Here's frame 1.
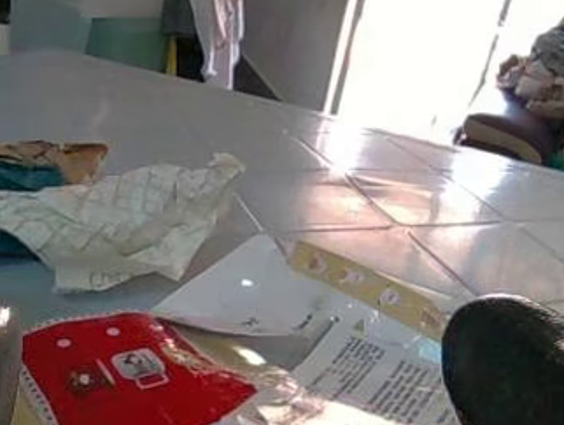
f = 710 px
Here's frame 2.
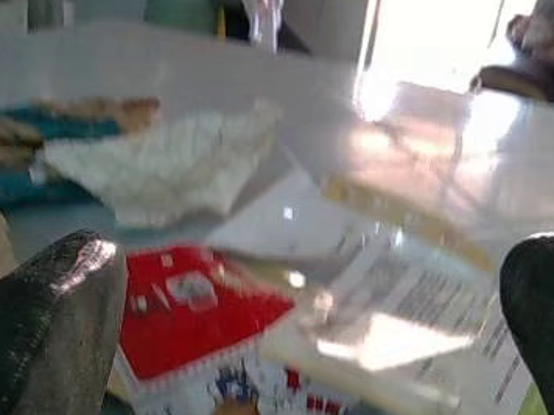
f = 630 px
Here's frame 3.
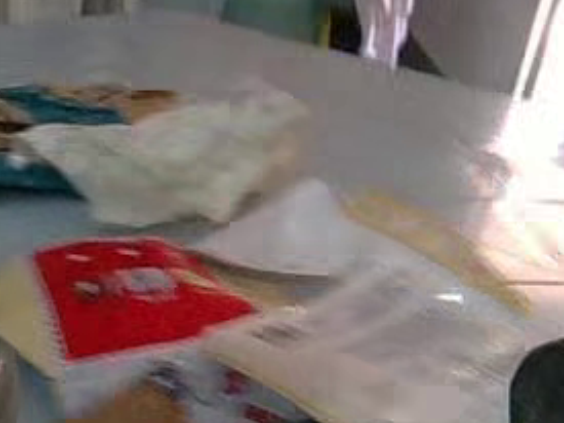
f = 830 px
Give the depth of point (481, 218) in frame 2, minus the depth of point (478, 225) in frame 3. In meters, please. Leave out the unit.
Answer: -0.066
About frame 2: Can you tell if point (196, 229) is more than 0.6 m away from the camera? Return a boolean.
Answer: false
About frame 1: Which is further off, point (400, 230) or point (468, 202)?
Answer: point (468, 202)
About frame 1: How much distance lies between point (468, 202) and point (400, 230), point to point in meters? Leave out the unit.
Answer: 0.121
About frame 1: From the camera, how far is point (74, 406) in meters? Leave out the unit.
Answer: 0.234
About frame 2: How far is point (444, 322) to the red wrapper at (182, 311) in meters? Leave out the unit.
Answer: 0.108
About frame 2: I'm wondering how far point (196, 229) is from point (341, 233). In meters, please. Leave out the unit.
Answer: 0.080
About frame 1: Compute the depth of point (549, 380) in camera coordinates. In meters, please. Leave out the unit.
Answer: 0.083
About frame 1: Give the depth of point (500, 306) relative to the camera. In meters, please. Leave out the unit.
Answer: 0.100
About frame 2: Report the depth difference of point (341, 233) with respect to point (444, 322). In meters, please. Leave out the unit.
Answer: 0.075
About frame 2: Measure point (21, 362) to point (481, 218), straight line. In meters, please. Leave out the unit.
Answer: 0.401
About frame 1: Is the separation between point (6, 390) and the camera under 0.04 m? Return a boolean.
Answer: false
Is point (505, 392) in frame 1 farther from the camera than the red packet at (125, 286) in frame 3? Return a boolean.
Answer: false
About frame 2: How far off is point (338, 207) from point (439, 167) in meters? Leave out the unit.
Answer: 0.188
